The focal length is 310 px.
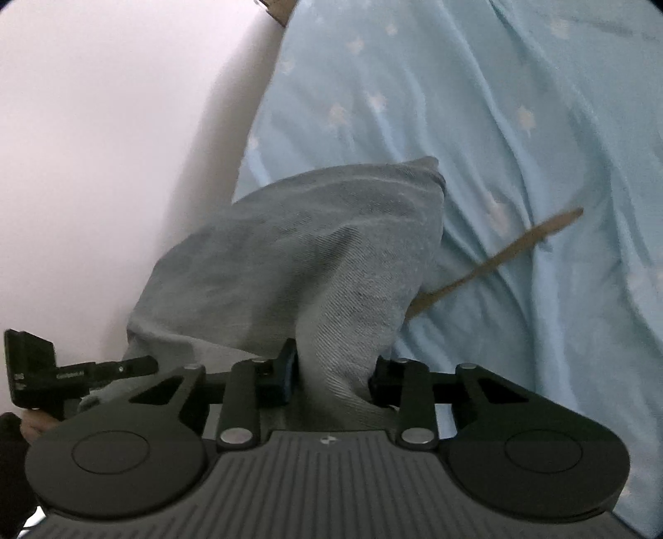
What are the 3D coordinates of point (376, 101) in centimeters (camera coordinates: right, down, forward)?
(5.1, -20.3, 32.1)

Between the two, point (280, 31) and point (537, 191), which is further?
point (280, 31)

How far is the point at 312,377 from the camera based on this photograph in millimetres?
101

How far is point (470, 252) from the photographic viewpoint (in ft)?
0.720

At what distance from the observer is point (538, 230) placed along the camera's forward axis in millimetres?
191

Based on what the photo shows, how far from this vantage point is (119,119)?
58.9cm

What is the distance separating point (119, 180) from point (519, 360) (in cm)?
85.8

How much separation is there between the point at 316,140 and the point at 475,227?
0.229 meters

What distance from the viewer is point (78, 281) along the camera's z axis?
54.1 centimetres

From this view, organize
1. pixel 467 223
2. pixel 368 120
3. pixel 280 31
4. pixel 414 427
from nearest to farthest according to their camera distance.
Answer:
1. pixel 414 427
2. pixel 467 223
3. pixel 368 120
4. pixel 280 31

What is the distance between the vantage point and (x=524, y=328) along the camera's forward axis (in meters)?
0.183

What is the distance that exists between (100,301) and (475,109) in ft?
2.694

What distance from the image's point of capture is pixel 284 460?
50mm

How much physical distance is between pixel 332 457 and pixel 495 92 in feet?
1.078

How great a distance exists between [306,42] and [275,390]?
0.597 m

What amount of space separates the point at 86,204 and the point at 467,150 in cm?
77.8

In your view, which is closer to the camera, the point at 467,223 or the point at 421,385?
the point at 421,385

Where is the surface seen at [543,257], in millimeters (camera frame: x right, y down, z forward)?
(153, -11, 185)

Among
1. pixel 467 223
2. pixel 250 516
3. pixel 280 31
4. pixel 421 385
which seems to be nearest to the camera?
pixel 250 516

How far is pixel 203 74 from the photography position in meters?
0.804

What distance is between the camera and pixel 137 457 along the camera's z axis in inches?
1.67

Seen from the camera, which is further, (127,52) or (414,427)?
(127,52)

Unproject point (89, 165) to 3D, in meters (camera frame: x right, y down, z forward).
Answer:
(-0.595, -0.261, 0.539)
